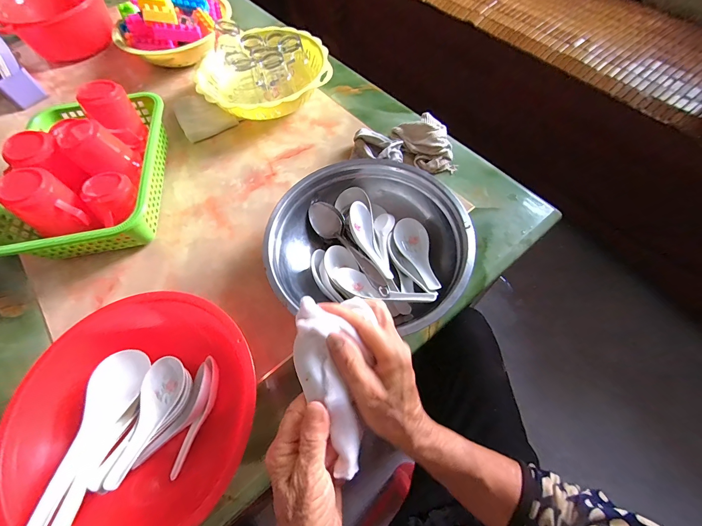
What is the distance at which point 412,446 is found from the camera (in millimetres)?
259

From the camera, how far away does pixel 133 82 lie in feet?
2.837

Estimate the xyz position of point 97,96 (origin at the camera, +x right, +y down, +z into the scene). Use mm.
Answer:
(-384, -252, 483)

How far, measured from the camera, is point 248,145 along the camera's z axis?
1.941 ft

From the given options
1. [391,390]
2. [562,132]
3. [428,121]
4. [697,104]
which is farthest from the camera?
[562,132]

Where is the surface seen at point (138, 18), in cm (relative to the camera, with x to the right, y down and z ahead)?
(-42.4, -48.8, 63.5)

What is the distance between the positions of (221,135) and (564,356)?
3.276 ft

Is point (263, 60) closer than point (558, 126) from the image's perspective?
Yes

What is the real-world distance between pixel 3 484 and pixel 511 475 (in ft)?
1.534

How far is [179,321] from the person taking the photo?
1.238ft

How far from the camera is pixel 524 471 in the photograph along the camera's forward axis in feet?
0.962

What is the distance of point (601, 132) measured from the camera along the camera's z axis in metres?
0.777

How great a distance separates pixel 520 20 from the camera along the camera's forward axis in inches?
31.70

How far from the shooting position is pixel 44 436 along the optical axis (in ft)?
1.093

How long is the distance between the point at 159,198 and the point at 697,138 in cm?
100.3

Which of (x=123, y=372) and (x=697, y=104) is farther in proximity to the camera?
(x=697, y=104)

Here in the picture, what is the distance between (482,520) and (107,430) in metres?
0.388

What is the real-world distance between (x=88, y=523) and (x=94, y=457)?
0.056 m

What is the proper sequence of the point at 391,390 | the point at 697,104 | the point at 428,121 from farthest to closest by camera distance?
the point at 697,104 → the point at 428,121 → the point at 391,390

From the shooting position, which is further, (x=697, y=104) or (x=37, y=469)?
(x=697, y=104)

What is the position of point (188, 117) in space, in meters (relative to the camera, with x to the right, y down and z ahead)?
(-0.316, -0.284, 0.620)

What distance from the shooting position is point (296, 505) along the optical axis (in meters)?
0.232

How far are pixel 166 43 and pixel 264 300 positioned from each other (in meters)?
0.599
